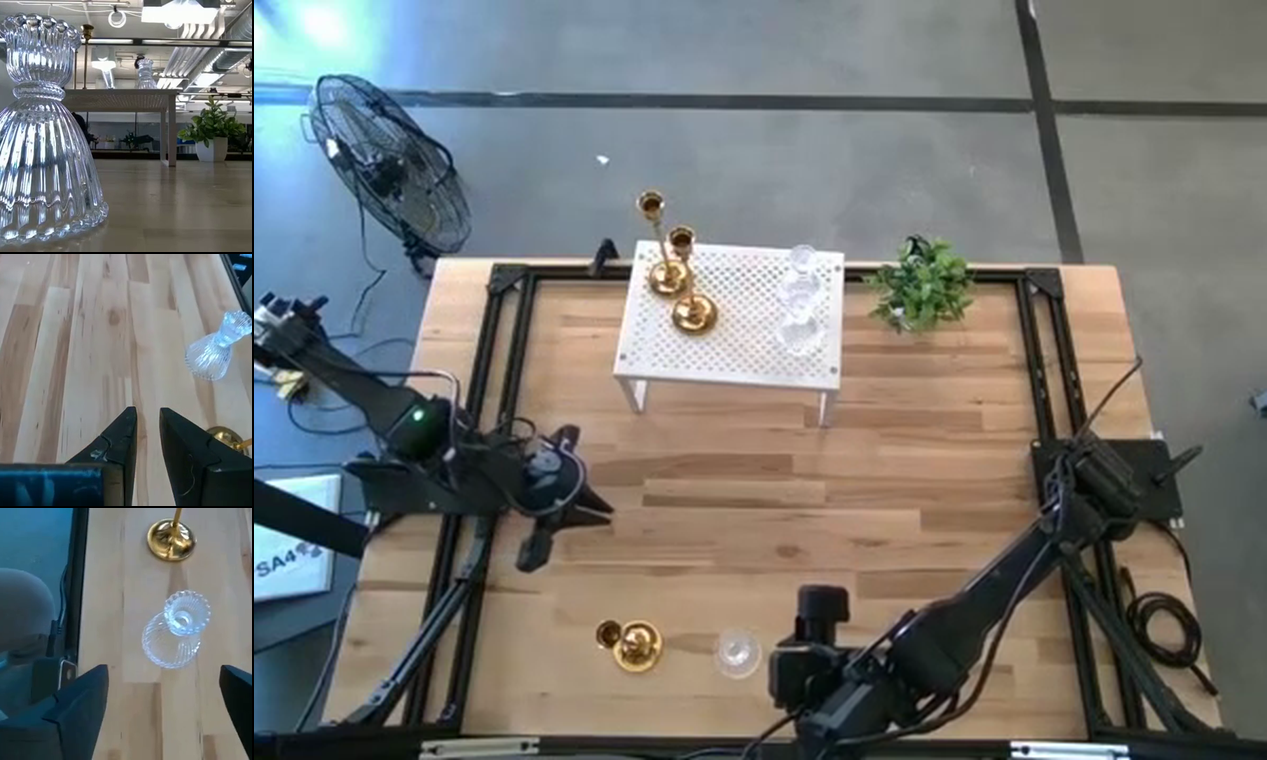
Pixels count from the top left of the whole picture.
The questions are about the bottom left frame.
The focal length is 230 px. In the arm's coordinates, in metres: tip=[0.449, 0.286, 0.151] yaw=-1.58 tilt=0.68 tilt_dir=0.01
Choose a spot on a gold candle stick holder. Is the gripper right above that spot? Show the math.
Gold candle stick holder: pixel (171, 539)
Going straight down, the gripper lands at: (158, 695)
Error right in the image ≈ 0.018 m
Error up in the image ≈ 0.197 m
Image right, in the arm's axes = (cos(yaw), sin(yaw)) = (cos(-1.58), sin(-1.58)) = (-0.009, -1.000)
Image up, in the arm's axes = (-sin(yaw), cos(yaw)) = (1.000, -0.009)
Move = error right * image right + error up * image up = 0.018 * (-0.009, -1.000) + 0.197 * (1.000, -0.009) = (0.197, -0.020) m
New position = tip + move = (0.449, 0.286) + (0.197, -0.020) = (0.646, 0.266) m
Length of the move = sqrt(0.197^2 + (-0.020)^2) = 0.198 m
Lined up (within 0.02 m)? 0.198 >= 0.02, so no
